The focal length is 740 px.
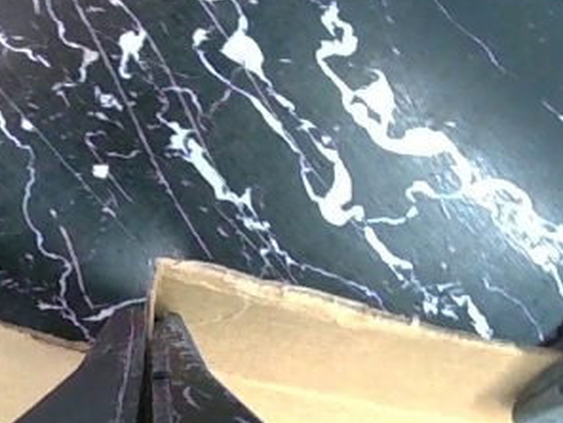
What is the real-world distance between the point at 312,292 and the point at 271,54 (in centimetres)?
10.4

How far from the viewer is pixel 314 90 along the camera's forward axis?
1.077 ft

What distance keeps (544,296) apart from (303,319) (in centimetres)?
23.1

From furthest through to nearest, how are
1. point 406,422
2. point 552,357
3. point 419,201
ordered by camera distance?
point 419,201 > point 406,422 > point 552,357

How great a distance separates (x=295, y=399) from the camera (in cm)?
16.4

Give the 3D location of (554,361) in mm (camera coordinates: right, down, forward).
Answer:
(50, 28, 146)

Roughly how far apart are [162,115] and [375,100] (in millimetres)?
93

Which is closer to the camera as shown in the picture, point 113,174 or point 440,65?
point 113,174

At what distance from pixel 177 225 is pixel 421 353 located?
17.7 cm

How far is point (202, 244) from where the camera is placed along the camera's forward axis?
31.1cm

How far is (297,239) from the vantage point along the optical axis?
0.321 m

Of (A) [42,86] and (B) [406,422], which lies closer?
(B) [406,422]

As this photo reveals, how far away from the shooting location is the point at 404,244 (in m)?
0.331

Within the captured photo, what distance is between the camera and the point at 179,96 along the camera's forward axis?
314mm

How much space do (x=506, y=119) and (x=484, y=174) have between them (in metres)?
0.027

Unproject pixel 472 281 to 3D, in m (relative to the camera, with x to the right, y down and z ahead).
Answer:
(0.081, 0.030, 0.337)

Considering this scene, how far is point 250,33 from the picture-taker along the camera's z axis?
324mm

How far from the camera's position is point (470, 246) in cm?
33.8

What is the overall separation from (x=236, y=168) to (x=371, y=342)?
181mm

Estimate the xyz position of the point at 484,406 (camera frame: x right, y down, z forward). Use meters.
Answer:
(0.042, 0.041, 0.164)

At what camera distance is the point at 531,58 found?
35.3 cm

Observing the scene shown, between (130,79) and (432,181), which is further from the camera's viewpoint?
(432,181)

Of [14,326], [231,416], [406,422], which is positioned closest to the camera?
[231,416]
